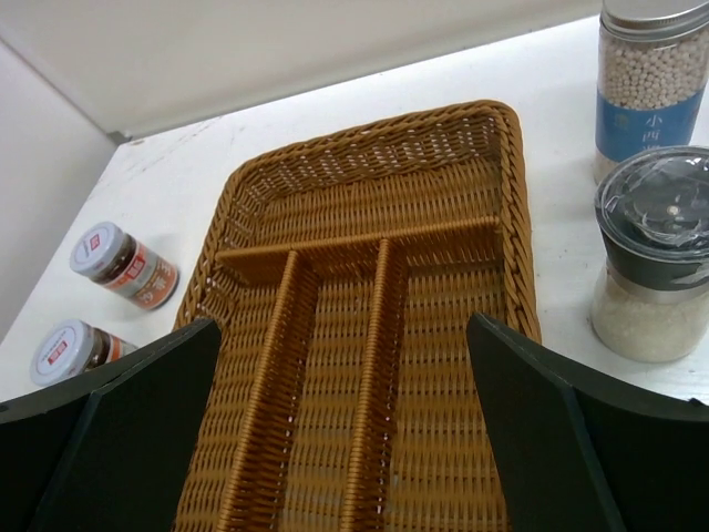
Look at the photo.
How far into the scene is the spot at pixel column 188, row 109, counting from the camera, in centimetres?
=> About 73.6cm from the camera.
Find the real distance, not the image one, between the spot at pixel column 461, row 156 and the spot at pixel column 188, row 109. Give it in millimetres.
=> Roughly 534mm.
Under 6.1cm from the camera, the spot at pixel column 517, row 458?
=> no
